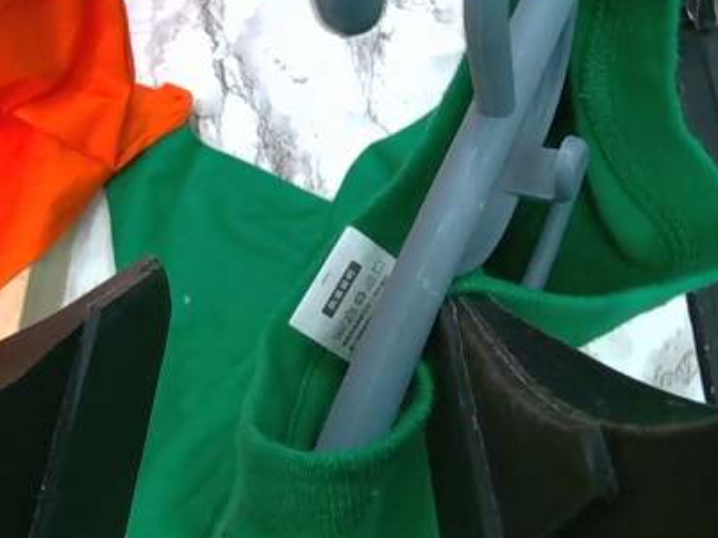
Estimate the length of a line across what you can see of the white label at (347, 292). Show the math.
True span ≈ 2.9 cm
Edge pixels: (318, 342), (376, 245)
Span in the image = √((376 − 318)² + (342 − 245)²) = 113 px
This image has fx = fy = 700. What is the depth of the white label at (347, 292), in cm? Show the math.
Depth = focal length × true span / span in the image = 700 × 2.9 / 113 = 18.0 cm
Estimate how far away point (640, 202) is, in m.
0.175
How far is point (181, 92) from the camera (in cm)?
48.2
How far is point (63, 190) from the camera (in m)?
0.427
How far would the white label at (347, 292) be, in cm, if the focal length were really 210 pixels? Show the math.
Depth = focal length × true span / span in the image = 210 × 2.9 / 113 = 5.4 cm
